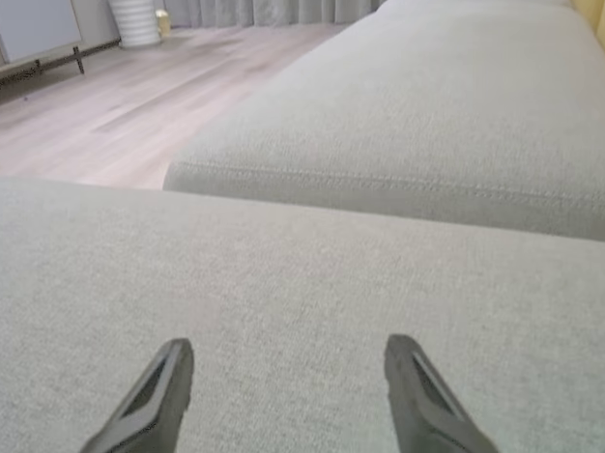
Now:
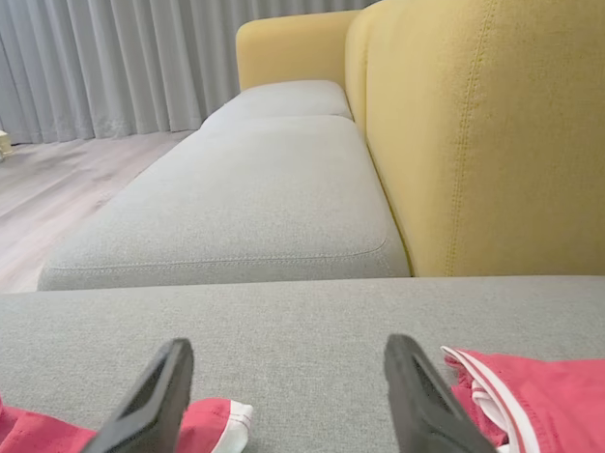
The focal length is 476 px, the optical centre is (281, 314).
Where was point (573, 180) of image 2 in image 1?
out of view
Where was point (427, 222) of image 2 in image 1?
out of view
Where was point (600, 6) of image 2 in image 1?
out of view
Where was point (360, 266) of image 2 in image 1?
out of view
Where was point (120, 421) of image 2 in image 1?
on the gripper
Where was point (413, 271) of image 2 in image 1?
out of view
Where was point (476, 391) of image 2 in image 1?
out of view
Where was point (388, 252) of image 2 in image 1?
out of view
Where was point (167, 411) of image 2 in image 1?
on the gripper
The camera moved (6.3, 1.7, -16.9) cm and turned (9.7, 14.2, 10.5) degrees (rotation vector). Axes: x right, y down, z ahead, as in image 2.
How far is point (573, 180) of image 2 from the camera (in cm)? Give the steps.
Match in image 1: out of view, so can't triangulate
Depth ≈ 51.6 cm
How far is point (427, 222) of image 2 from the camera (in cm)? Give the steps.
Match in image 1: out of view, so can't triangulate
Depth ≈ 63.3 cm
